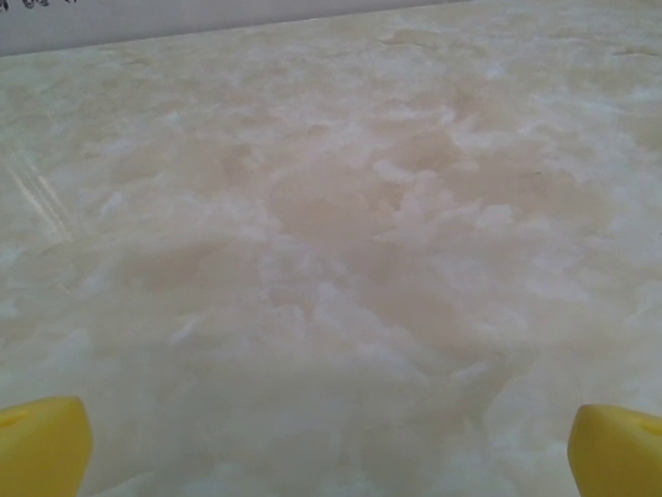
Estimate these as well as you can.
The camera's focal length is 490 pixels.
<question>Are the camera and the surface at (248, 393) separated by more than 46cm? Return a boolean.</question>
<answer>false</answer>
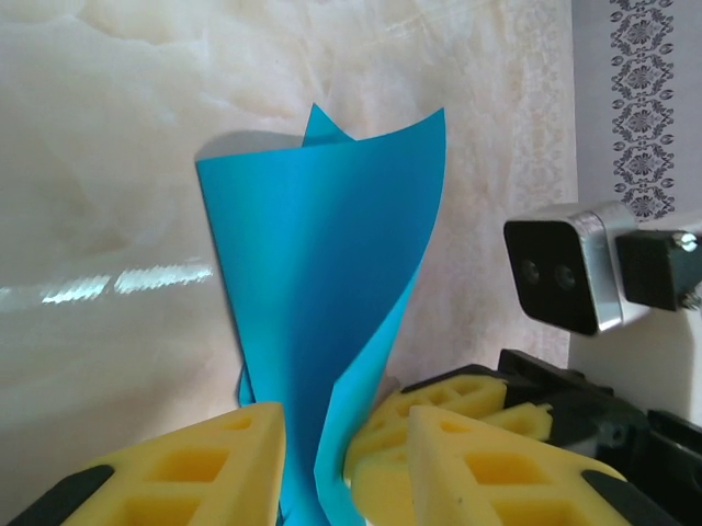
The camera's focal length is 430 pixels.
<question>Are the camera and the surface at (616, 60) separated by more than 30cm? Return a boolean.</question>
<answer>true</answer>
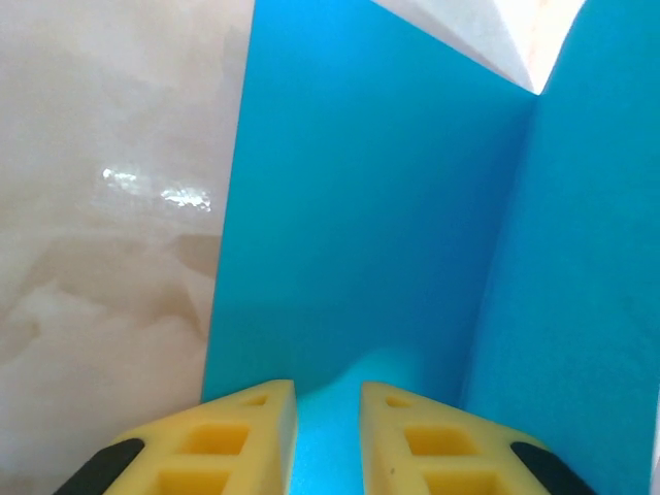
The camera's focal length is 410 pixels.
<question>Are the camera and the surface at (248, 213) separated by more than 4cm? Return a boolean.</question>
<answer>true</answer>
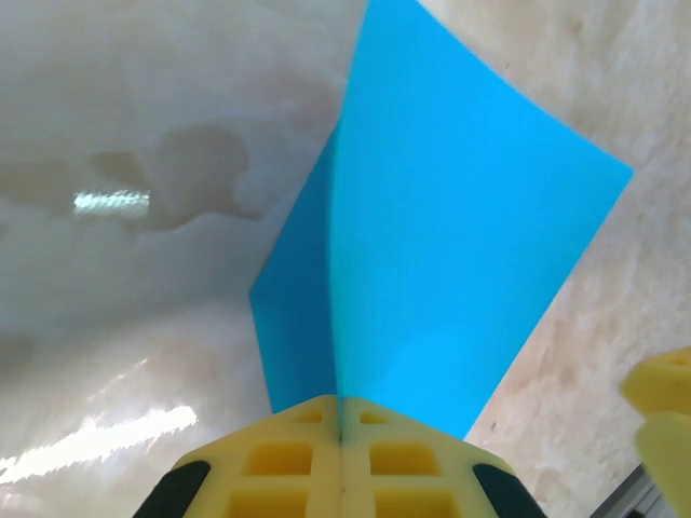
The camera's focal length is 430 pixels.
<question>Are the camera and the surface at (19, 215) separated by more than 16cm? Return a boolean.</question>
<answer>false</answer>
